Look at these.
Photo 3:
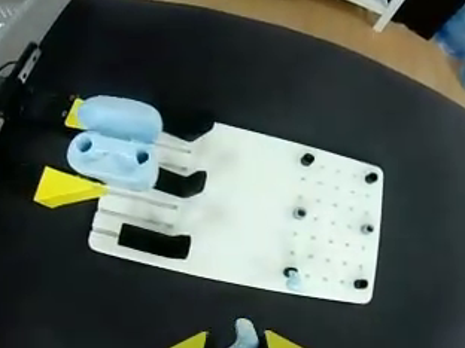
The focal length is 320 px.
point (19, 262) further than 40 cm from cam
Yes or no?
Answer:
no
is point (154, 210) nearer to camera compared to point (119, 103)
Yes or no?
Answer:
no
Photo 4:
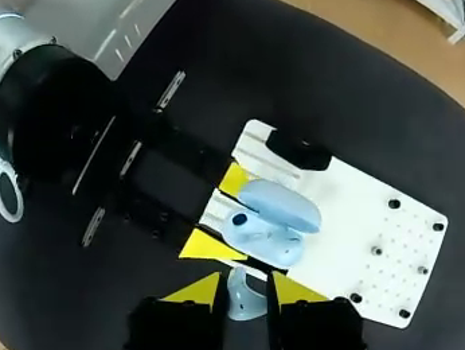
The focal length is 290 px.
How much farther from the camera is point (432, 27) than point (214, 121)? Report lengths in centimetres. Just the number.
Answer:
85.0
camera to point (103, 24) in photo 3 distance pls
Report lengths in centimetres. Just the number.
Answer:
37.8
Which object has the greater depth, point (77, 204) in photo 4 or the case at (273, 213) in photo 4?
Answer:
point (77, 204) in photo 4
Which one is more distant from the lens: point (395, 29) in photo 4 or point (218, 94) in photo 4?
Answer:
point (395, 29) in photo 4
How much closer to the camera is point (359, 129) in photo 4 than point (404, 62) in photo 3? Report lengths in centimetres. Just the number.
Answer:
113.1
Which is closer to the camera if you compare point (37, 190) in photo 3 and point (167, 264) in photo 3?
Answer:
point (37, 190) in photo 3
